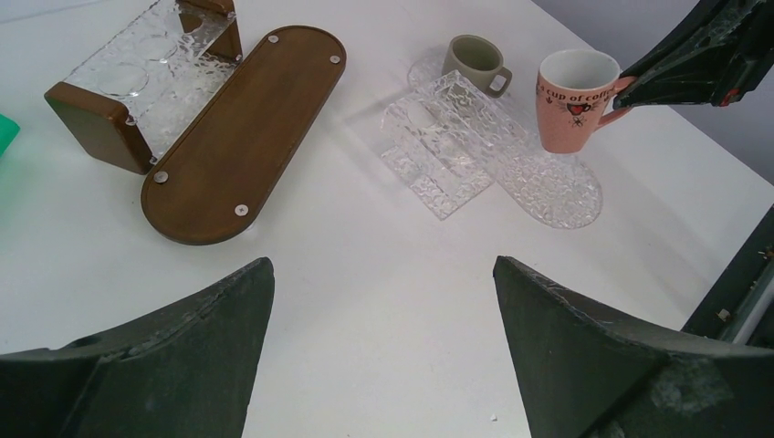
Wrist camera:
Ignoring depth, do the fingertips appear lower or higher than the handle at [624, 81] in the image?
lower
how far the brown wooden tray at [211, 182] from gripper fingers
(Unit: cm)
26.0 cm
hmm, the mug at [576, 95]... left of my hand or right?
right
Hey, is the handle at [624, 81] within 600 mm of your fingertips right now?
yes
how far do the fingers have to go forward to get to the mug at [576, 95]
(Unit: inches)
8.8 in
